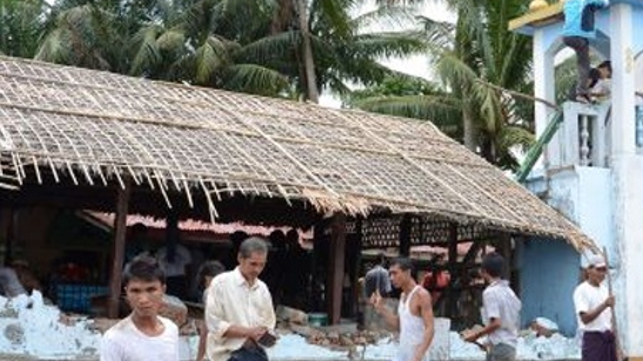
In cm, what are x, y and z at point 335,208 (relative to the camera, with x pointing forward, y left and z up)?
(1012, -14, -28)

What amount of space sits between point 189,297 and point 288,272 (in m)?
2.18

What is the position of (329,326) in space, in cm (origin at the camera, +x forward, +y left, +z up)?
(1153, -9, -166)

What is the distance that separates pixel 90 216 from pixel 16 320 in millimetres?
6389

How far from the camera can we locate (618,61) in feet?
43.6

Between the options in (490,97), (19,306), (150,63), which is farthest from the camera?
(150,63)

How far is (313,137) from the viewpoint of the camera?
12.4 m

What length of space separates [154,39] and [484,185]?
10.7 metres

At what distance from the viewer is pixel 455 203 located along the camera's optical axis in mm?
11405

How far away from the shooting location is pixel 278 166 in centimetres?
1073

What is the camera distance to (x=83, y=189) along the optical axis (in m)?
12.7

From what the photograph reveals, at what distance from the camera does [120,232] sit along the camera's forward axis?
33.1 feet

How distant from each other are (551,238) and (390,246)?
3636 millimetres

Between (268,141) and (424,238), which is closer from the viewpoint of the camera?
(268,141)

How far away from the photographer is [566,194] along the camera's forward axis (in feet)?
43.3

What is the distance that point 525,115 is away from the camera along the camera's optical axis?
68.6ft

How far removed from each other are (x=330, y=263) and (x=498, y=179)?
9.56 feet

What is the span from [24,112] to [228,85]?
37.9 ft

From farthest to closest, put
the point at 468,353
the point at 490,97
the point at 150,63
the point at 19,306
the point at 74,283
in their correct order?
the point at 150,63, the point at 490,97, the point at 74,283, the point at 468,353, the point at 19,306

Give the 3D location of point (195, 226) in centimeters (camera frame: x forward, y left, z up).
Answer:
(1698, 209, -77)

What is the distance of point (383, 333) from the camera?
11252 millimetres

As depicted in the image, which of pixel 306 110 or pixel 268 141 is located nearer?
pixel 268 141

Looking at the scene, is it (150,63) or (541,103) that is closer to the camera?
(541,103)
